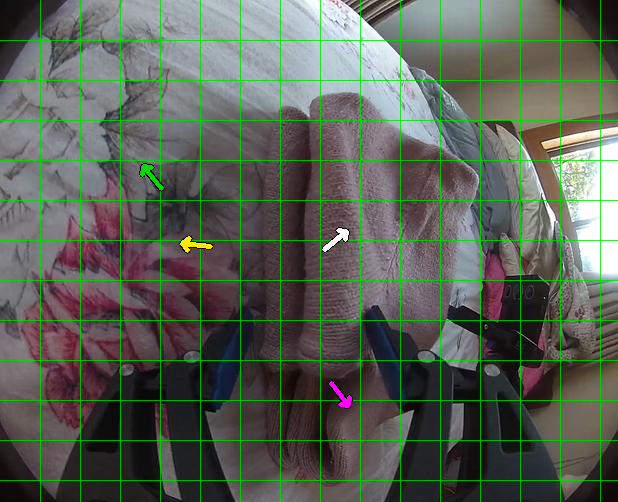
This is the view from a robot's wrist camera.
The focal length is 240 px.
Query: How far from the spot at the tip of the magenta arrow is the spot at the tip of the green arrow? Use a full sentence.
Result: The spot at the tip of the magenta arrow lies at a distance from the spot at the tip of the green arrow of about 6.2 inches.
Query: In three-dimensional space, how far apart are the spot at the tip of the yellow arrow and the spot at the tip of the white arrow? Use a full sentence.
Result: From the spot at the tip of the yellow arrow to the spot at the tip of the white arrow it is 2.9 inches.
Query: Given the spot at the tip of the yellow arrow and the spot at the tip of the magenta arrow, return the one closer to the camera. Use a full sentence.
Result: Looking at the spot at the tip of the yellow arrow and the spot at the tip of the magenta arrow, the camera sits closer to the spot at the tip of the yellow arrow.
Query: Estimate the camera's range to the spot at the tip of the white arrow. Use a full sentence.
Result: Relative to the camera, the spot at the tip of the white arrow sits at a depth of 4.3 inches.
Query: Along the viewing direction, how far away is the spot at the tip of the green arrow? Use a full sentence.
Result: The distance between the lens and the spot at the tip of the green arrow is 3.0 inches.
